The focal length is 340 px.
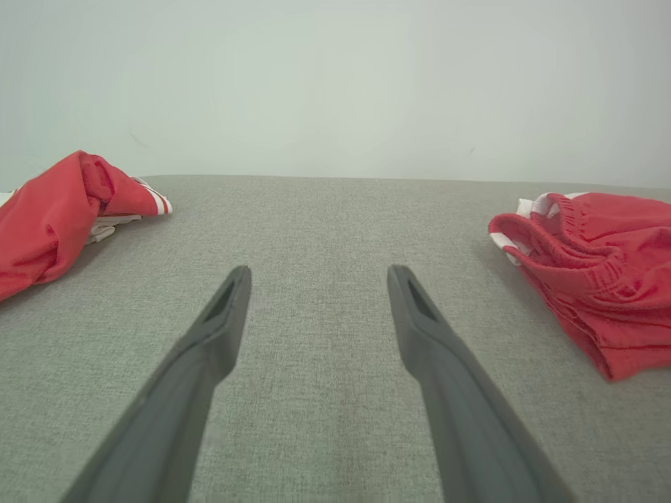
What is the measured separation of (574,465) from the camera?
165 millimetres

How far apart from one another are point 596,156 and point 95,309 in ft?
2.554

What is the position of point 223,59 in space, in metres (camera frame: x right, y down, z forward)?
(-0.175, -0.299, 0.519)

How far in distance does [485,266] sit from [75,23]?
2.178ft

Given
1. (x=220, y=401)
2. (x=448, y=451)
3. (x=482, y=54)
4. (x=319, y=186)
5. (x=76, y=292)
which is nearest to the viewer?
(x=448, y=451)

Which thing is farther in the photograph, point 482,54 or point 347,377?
point 482,54

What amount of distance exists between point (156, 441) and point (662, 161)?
872 mm

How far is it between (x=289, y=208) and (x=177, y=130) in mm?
341

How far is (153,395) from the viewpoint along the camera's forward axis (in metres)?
0.062

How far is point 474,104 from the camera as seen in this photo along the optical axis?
57.0 cm

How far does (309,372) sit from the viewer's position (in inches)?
7.81

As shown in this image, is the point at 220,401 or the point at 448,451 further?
the point at 220,401

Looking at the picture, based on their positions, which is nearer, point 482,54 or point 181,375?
point 181,375

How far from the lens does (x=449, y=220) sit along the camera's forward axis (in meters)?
0.345

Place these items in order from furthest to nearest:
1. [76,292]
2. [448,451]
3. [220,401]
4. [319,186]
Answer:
[319,186], [76,292], [220,401], [448,451]

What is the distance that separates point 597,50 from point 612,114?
0.367ft

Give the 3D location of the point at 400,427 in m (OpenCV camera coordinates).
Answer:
(0.035, 0.094, 0.176)

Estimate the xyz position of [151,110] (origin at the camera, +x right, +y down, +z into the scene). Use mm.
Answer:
(-308, -237, 546)

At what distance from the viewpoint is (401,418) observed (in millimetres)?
180

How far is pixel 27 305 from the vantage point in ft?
0.774

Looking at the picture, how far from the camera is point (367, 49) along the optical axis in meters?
0.523

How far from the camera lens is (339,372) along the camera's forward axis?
0.200 metres

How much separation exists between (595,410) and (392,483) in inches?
4.91
